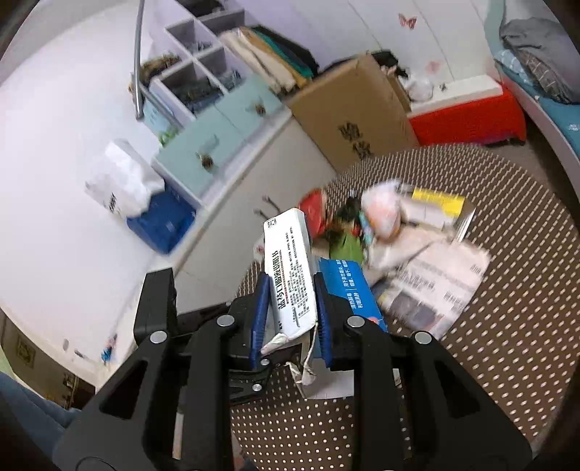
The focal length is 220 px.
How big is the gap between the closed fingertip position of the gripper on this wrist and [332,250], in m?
0.20

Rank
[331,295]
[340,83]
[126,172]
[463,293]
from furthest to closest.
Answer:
[340,83] → [126,172] → [463,293] → [331,295]

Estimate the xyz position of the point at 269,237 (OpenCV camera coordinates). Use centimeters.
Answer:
(-1.3, 0.9, 13.9)

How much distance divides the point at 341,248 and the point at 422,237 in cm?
11.4

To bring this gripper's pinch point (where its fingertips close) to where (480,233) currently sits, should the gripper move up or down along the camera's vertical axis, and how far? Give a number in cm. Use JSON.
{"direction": "up", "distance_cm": 2.6}

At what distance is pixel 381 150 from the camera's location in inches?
39.75

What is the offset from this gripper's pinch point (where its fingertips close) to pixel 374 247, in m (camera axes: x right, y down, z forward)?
(0.095, -0.010, 0.115)

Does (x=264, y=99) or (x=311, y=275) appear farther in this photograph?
(x=264, y=99)

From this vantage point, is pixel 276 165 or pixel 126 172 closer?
pixel 126 172

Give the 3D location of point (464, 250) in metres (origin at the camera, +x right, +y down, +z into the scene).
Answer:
(0.186, 0.028, 0.185)

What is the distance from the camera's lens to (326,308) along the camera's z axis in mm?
85

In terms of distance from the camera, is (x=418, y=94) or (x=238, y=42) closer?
(x=238, y=42)

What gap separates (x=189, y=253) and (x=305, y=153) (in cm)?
75.2

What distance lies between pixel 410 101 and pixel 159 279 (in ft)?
5.00

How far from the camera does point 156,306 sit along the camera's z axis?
131 millimetres

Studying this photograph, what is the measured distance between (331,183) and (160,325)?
439mm

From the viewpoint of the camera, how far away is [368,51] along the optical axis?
111.0cm

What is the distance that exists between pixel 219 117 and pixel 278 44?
25.47 inches

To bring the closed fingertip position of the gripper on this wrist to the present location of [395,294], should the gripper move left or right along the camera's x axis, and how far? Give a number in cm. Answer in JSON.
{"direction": "right", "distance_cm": 10.6}

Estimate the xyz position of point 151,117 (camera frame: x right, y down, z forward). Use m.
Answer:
(-0.706, -0.538, 0.875)

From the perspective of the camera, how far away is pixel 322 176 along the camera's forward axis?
1.19 metres

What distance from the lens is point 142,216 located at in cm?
69.9

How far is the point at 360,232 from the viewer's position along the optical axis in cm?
30.7

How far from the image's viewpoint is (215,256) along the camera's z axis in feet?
2.44

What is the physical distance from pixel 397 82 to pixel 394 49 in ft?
1.05

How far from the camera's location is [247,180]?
2.830ft

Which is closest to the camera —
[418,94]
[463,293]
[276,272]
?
[276,272]
